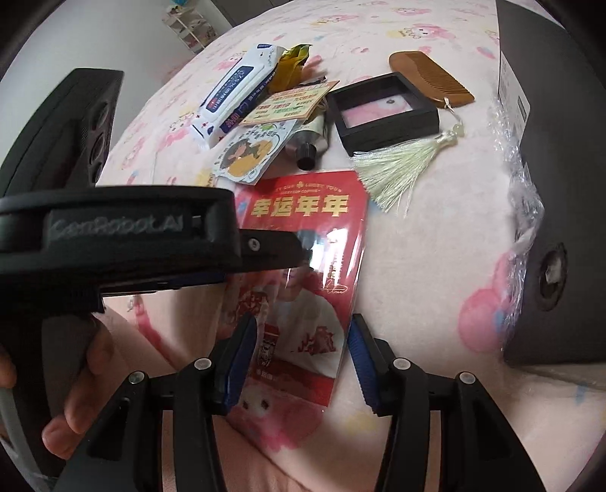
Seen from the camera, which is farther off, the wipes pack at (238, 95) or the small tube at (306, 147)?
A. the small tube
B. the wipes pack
B
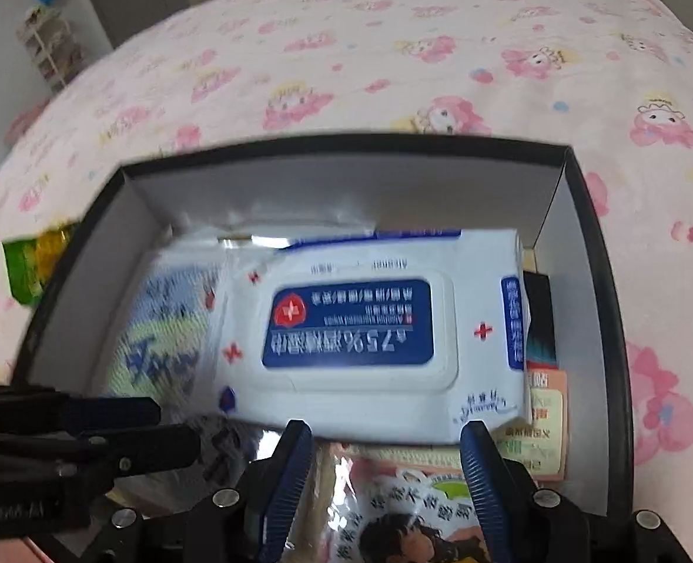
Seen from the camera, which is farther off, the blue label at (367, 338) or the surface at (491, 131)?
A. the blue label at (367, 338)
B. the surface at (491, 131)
B
